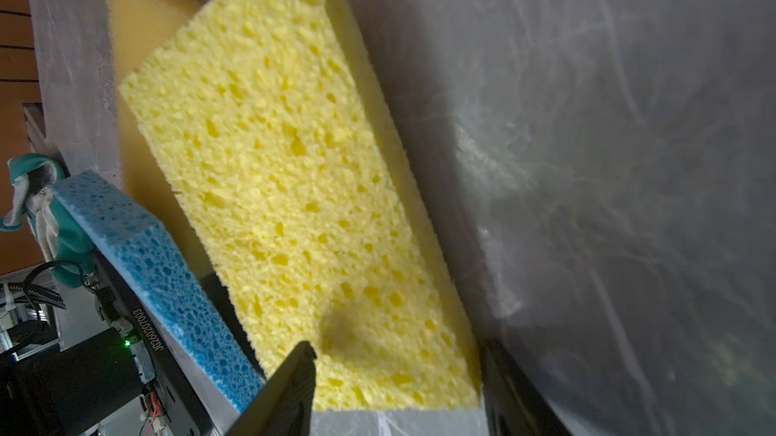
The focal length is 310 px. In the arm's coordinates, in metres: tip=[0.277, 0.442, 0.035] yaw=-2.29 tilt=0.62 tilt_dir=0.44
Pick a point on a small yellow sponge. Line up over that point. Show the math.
Small yellow sponge: at (256, 102)
Where the gripper would land: (394, 356)
Error right in the image ≈ -0.029 m
Error up in the image ≈ 0.071 m
Image right, in the arm's axes = (cos(yaw), sin(yaw)) = (cos(-2.29), sin(-2.29)) = (-0.659, -0.752)
Image up, in the arm's axes = (-sin(yaw), cos(yaw)) = (0.752, -0.659)
Move = error right × image right + error up × image up = -0.029 × (-0.659, -0.752) + 0.071 × (0.752, -0.659) = (0.073, -0.025) m
Target = tip + move = (0.277, 0.442) + (0.073, -0.025) = (0.350, 0.417) m
Length of the move = √(0.073² + (-0.025)²) = 0.077 m
Lined up before moving (within 0.02 m)? 0.077 ≥ 0.02, so no
